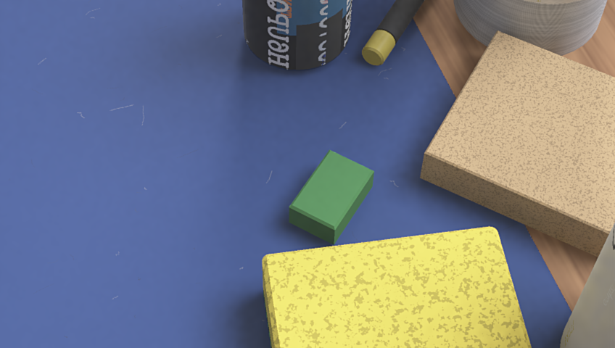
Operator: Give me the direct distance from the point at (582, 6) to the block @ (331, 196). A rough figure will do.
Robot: 15 centimetres
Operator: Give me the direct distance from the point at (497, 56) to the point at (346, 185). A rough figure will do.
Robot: 10 centimetres
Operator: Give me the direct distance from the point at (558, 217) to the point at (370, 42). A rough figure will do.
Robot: 13 centimetres
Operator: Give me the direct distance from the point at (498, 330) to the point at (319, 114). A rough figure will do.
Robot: 15 centimetres
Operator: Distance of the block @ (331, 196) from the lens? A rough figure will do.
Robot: 48 centimetres
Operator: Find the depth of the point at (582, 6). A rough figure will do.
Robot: 52 centimetres
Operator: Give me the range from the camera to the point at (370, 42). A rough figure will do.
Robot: 53 centimetres
